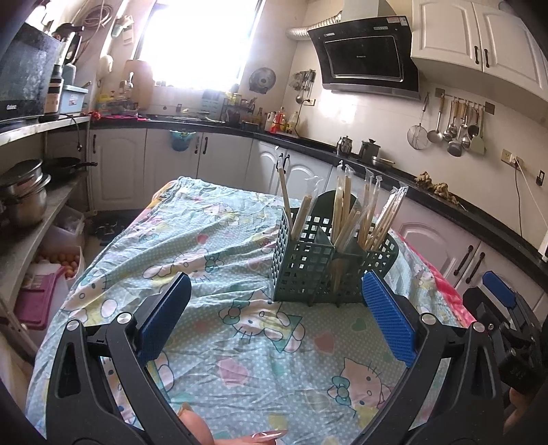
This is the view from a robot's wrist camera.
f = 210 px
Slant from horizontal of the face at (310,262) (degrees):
90°
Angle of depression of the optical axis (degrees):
25°
